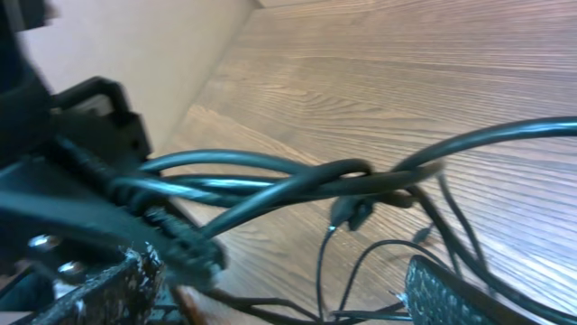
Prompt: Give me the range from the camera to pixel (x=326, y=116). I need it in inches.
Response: About 21.6 in from the camera.

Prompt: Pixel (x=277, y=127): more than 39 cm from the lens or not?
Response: yes

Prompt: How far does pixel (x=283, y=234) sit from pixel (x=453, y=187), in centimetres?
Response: My estimate is 26.5 cm.

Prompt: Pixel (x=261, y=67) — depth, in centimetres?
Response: I'd say 77.9 cm.

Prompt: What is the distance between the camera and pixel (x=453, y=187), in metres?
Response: Approximately 0.360 m.

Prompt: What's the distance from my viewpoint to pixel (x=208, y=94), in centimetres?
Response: It's roughly 90.5 cm from the lens.

